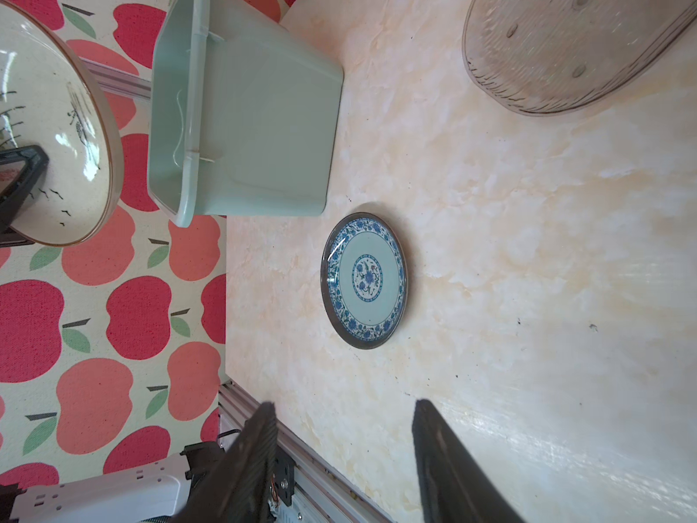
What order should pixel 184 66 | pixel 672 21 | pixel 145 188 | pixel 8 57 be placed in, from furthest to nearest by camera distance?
pixel 145 188 → pixel 184 66 → pixel 8 57 → pixel 672 21

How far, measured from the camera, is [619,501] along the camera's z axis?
192mm

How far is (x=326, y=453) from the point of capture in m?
0.43

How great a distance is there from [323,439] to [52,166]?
1.443 feet

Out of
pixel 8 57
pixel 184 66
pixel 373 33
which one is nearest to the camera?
pixel 8 57

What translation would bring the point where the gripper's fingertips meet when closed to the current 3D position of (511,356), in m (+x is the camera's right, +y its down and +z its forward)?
(0.132, 0.024, 0.141)

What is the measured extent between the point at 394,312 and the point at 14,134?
399mm

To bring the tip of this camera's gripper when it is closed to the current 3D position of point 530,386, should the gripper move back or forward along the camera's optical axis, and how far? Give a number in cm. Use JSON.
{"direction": "forward", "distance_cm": 13.1}

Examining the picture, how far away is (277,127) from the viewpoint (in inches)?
13.67

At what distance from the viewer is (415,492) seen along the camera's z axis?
1.021 ft

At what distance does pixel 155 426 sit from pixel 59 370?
240 millimetres

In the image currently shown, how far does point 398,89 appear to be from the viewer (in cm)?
32.3

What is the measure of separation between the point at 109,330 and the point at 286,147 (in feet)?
2.07

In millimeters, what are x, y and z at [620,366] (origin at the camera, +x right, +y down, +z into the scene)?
(171, 62, 189)

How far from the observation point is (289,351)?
515 mm

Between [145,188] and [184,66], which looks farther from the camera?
[145,188]

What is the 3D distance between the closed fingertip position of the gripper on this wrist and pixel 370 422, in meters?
0.30

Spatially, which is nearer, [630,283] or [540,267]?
[630,283]

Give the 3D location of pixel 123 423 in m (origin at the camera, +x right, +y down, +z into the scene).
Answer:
(-0.524, 0.352, 0.684)

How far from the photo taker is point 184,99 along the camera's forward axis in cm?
54.5

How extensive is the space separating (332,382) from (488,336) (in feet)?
0.79

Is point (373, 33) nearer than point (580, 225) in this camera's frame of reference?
No

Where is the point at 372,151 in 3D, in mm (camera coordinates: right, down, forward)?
(29, -128, 356)

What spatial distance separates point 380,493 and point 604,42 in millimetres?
437

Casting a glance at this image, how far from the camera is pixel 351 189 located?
15.22 inches

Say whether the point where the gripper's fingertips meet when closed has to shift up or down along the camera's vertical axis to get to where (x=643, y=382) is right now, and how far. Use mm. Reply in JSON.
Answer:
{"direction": "down", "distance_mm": 21}

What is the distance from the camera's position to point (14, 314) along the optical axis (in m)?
0.57
